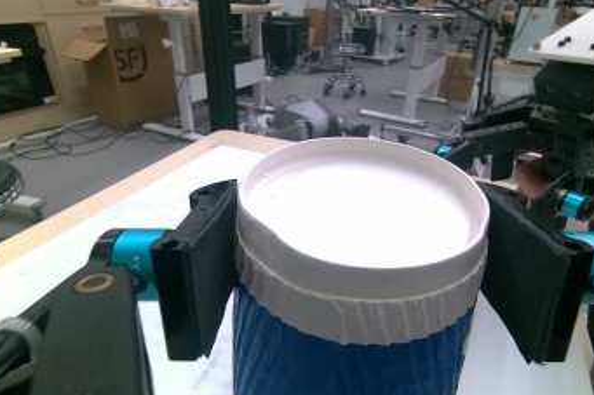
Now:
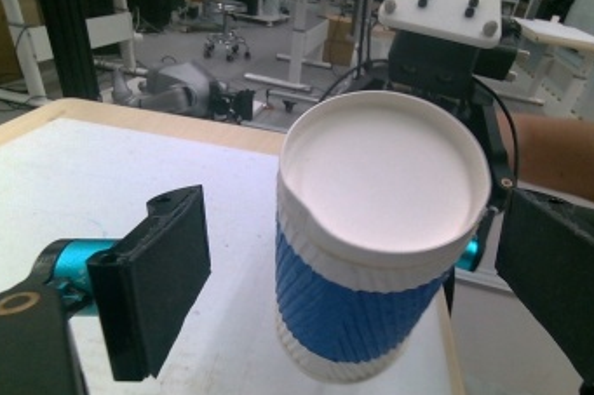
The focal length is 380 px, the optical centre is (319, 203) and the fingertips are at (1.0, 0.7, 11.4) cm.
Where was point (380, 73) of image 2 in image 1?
[526, 101]
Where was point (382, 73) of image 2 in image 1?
[529, 100]
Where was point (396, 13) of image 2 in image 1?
[541, 48]
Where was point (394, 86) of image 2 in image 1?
[542, 109]
